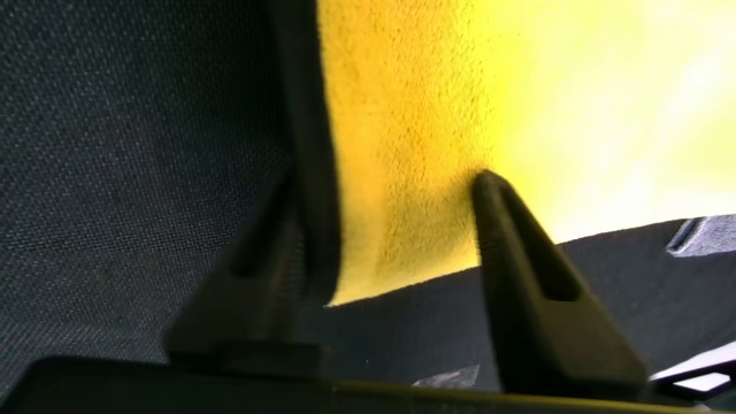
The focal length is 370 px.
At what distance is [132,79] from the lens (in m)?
0.100

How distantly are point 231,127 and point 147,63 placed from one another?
0.027 meters

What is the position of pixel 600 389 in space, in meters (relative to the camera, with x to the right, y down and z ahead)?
(0.046, 0.035, 0.070)

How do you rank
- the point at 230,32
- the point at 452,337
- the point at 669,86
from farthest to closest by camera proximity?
the point at 452,337 → the point at 669,86 → the point at 230,32

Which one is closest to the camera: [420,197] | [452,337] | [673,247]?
[420,197]

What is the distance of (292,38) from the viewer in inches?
4.09

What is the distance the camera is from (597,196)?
157mm

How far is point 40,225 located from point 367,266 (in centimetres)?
9.9

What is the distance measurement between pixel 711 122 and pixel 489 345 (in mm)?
166

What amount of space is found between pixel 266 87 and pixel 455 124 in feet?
0.203

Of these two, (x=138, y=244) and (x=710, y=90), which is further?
(x=710, y=90)

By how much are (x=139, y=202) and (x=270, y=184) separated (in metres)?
0.041

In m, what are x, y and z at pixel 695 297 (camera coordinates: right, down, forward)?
(0.293, 0.080, 0.322)

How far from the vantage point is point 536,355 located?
7.8cm

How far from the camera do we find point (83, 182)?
0.107 metres

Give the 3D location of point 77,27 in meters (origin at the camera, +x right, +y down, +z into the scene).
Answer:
(-0.070, -0.044, 0.090)

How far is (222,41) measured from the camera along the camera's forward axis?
0.103 metres

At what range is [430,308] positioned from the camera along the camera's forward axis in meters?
0.198

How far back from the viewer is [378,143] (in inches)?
4.66

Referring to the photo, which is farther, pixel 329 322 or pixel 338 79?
pixel 329 322

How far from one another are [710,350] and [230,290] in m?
0.549

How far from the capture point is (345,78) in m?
0.108

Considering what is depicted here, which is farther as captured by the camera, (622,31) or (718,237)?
(718,237)
